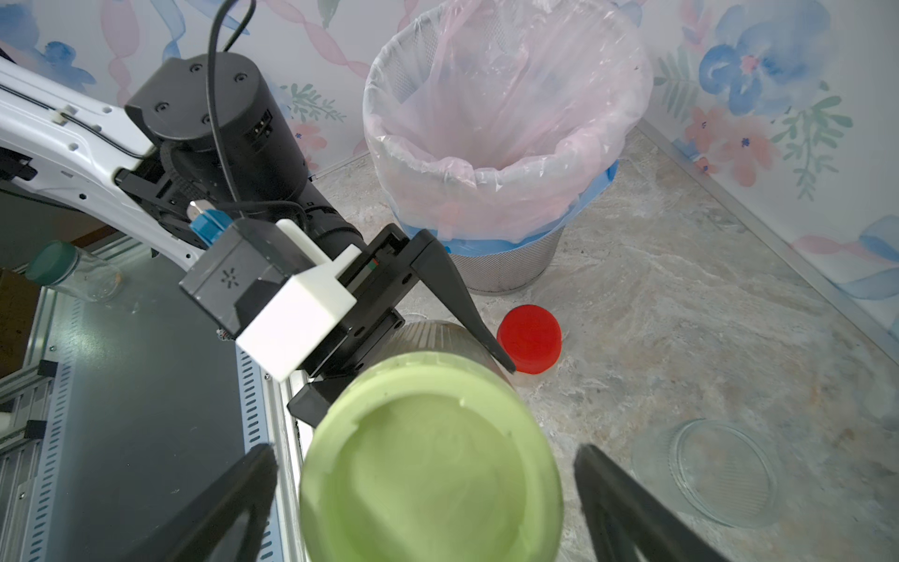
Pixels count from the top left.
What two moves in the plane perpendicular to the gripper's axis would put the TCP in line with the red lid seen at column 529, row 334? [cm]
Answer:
10.8 cm to the right, then 11.8 cm down
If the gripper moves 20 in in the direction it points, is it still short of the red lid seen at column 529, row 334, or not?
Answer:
No
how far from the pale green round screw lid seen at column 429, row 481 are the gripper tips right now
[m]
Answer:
Roughly 0.005 m
